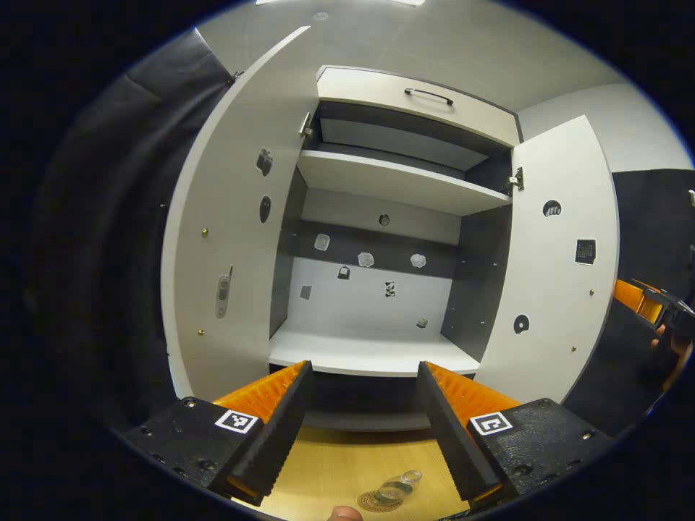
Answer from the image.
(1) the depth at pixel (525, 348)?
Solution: 11 inches
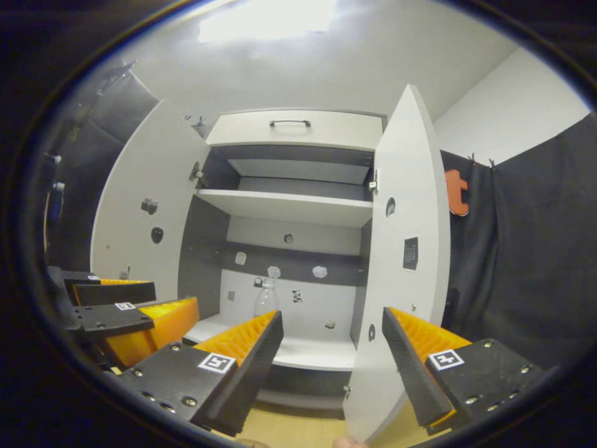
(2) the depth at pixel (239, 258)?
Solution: 27 inches
